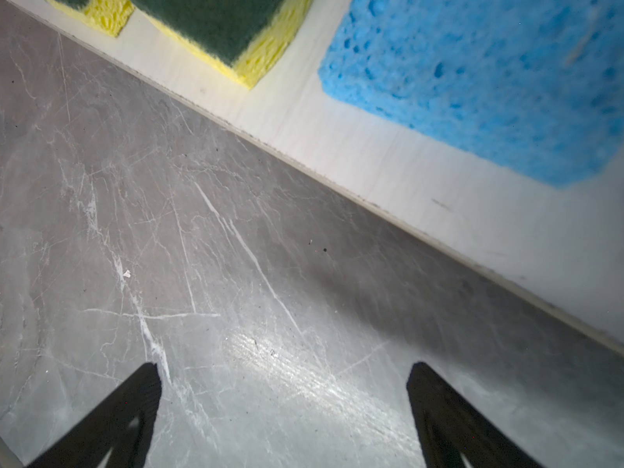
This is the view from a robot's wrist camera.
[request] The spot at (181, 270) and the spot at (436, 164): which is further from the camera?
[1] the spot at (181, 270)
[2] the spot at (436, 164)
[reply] 1
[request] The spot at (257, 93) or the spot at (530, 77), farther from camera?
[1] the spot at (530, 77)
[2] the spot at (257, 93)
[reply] 2
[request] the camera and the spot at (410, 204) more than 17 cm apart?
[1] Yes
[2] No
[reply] 2
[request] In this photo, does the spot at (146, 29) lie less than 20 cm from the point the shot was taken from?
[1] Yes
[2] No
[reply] 1
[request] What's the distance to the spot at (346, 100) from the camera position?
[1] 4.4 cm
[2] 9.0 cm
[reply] 2
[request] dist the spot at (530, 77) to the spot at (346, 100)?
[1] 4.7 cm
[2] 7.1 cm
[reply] 1
